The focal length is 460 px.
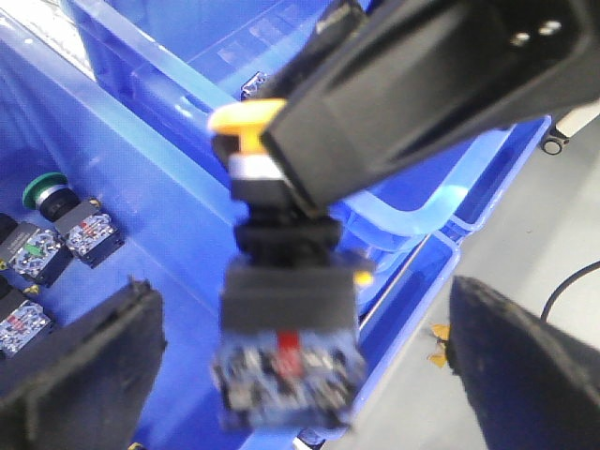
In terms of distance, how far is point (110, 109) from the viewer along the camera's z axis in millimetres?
259

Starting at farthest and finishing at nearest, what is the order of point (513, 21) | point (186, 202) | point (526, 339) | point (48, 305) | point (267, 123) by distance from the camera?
point (48, 305) → point (186, 202) → point (267, 123) → point (513, 21) → point (526, 339)

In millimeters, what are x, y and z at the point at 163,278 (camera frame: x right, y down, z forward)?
(-111, 59, 374)

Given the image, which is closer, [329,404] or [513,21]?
[513,21]

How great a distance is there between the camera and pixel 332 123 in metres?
0.127

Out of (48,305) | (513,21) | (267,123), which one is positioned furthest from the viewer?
(48,305)

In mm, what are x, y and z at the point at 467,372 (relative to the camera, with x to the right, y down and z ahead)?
(38, 38, 107)

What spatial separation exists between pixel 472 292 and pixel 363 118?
53 mm

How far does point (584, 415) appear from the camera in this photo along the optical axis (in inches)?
2.58

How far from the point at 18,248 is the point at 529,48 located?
35.1cm

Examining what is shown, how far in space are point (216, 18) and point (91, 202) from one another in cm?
21.8

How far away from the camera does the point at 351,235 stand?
0.828 ft

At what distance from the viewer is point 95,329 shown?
0.087 meters

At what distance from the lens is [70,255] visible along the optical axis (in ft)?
1.194

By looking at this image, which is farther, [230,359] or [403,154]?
[230,359]

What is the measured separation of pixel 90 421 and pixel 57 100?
0.252 meters

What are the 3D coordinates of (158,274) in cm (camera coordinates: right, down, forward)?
(-11.5, 5.5, 37.5)

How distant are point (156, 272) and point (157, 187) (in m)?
0.129

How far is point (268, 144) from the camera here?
13.8 cm

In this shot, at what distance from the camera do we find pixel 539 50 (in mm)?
112

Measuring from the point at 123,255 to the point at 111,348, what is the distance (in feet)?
1.003

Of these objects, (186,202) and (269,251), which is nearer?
(269,251)

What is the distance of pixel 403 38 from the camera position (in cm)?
11.8
